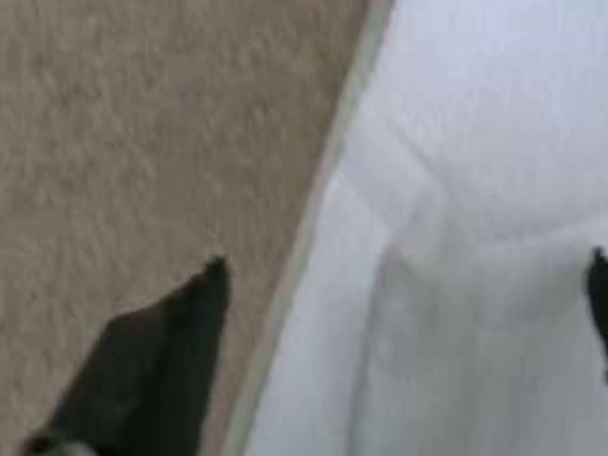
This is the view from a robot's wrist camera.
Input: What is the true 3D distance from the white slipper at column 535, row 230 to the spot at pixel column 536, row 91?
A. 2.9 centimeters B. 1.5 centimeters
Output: A.
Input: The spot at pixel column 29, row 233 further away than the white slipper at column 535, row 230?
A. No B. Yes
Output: B.
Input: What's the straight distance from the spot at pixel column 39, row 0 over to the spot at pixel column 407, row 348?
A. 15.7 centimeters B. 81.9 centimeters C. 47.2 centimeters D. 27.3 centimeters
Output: A.
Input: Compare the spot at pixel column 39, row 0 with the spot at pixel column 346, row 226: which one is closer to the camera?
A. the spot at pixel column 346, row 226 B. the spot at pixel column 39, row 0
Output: A.
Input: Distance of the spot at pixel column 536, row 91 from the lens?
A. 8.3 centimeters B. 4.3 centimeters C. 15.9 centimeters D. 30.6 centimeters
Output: C.
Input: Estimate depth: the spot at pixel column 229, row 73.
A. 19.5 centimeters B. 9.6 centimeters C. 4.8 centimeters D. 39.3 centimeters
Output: A.
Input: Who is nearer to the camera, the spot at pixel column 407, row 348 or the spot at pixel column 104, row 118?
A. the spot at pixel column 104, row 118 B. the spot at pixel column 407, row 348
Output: B.
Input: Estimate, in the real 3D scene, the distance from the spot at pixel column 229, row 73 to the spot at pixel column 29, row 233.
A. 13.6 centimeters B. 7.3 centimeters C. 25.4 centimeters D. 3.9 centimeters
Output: B.
